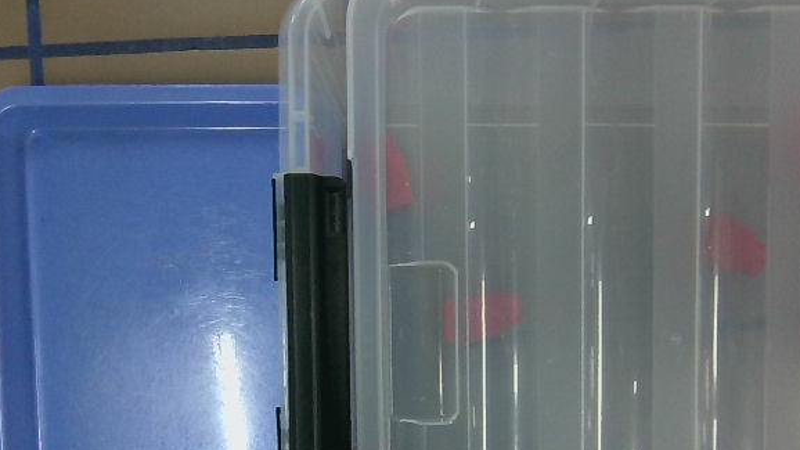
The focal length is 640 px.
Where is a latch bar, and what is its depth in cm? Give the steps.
Location: (317, 344)
Edges: (283, 346), (349, 345)
Size in the image = sqrt((349 - 283)^2 + (346 - 345)^2) = 66 px
Real size: about 3.4 cm
Distance from the camera = focal length * real size / size in the image = 640 * 3.4 / 66 = 33.0 cm
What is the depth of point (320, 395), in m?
0.332
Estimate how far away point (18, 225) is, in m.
0.485
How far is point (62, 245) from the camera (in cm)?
49.4
